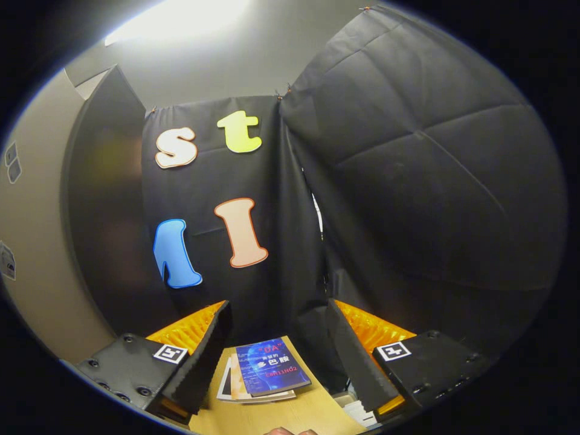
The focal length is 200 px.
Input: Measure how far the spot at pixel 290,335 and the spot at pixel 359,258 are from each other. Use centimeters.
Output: 63.3 centimeters
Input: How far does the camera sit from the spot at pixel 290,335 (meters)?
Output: 0.837 meters
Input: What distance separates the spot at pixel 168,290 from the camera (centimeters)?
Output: 63.7 centimeters
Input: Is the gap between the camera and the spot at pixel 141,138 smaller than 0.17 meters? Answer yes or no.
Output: no
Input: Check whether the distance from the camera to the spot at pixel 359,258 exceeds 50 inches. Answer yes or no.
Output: no
